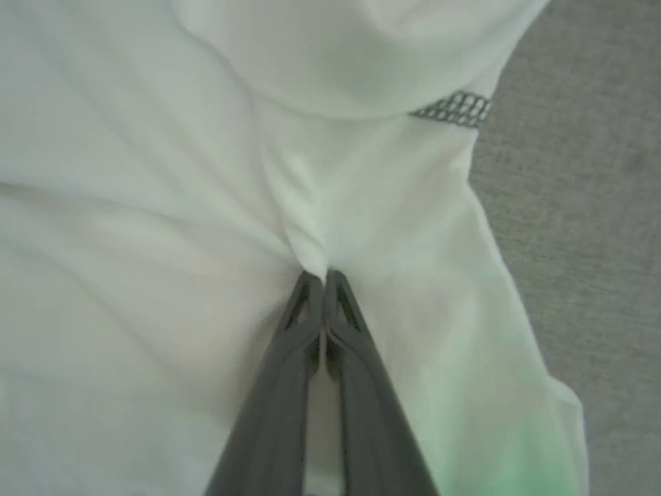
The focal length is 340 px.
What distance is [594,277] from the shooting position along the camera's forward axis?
95 millimetres

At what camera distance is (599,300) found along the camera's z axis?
97 millimetres

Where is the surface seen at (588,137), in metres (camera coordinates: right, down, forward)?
(0.066, -0.028, 0.089)

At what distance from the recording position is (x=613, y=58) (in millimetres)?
85

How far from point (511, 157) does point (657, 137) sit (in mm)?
39

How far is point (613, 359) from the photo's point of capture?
10.0 centimetres

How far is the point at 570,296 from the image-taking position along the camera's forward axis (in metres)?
0.096

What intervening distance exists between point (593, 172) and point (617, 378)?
61mm

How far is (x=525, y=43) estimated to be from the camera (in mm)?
83

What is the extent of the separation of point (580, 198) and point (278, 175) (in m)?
0.079

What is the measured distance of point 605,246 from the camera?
3.70 inches

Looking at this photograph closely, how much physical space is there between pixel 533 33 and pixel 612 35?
0.021 meters

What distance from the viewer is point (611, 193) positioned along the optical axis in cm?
9.1

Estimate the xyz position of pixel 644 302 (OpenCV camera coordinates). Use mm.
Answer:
(88, 15, 98)

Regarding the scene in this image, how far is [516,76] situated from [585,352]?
0.257 ft

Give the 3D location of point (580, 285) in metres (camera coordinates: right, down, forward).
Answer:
(0.068, 0.010, 0.096)

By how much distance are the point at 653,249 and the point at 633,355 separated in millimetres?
31

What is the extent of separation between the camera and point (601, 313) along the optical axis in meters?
0.097
